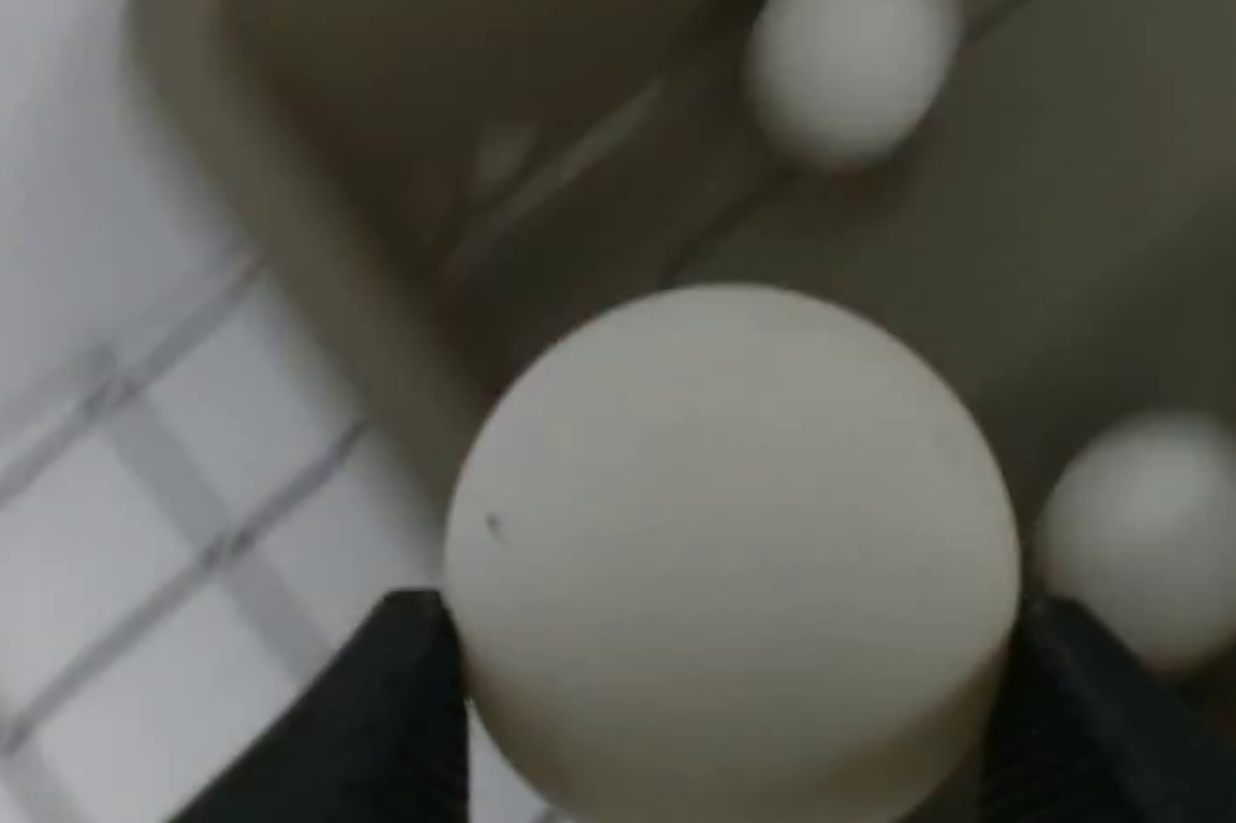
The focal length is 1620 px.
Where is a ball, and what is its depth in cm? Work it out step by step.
Position in the image: (737, 552)
Edge pixels: (464, 649), (1008, 506)
Apparent span = sqrt((1008 - 464)^2 + (649 - 506)^2) = 562 px
Actual span ≈ 3.8 cm
Distance = focal length * actual span / apparent span = 1620 * 3.8 / 562 = 11.0 cm
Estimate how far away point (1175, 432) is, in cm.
29.1
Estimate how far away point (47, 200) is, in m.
0.286
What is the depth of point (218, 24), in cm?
25.0
